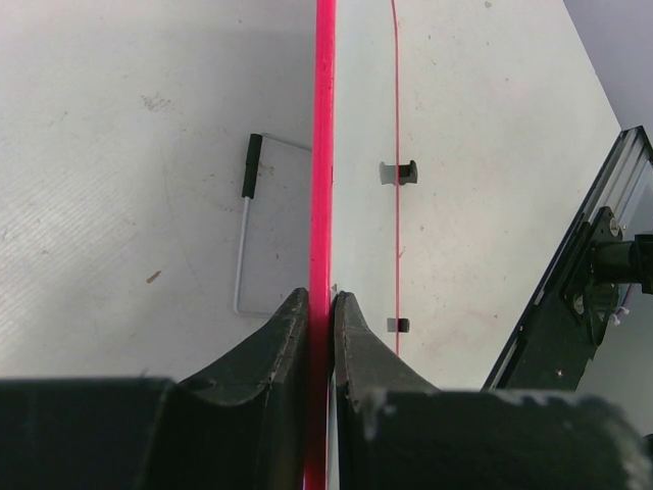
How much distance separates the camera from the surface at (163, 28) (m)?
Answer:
~0.34 meters
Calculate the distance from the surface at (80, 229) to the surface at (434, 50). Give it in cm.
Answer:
~41 centimeters
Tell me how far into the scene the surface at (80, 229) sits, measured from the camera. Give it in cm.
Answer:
~30 centimeters
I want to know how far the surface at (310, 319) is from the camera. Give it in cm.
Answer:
~12 centimeters
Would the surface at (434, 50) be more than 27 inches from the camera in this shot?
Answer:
Nope
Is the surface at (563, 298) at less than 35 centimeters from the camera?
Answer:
Nope
